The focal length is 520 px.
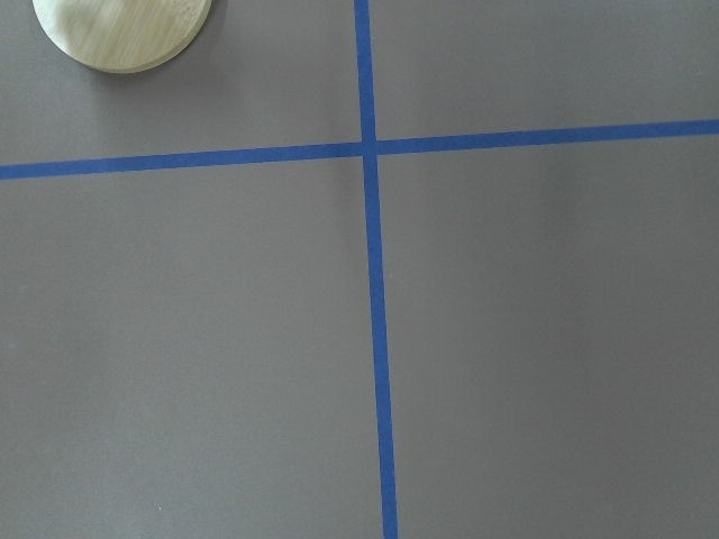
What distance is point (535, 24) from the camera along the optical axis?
14.08 inches

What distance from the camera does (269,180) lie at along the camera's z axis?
1.197 ft

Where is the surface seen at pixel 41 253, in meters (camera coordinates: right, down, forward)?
(-0.227, -0.014, 0.371)

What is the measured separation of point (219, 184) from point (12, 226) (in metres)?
0.153

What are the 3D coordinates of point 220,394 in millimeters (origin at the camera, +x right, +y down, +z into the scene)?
(-97, 86, 366)

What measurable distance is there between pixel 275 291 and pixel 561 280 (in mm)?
196

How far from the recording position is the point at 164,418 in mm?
367

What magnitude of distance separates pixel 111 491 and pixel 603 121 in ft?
1.405

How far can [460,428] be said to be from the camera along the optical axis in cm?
35.9

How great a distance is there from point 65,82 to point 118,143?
5.9 centimetres

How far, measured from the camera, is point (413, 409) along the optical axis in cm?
36.0

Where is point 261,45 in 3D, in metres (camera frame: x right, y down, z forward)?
(-0.069, -0.159, 0.365)

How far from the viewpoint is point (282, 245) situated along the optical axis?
0.364 metres

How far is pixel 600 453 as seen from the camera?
1.163ft

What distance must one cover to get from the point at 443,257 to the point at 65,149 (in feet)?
0.911

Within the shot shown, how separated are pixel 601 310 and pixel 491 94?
6.51 inches

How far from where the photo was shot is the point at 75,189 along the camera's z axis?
0.370 m

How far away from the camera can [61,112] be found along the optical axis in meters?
0.371
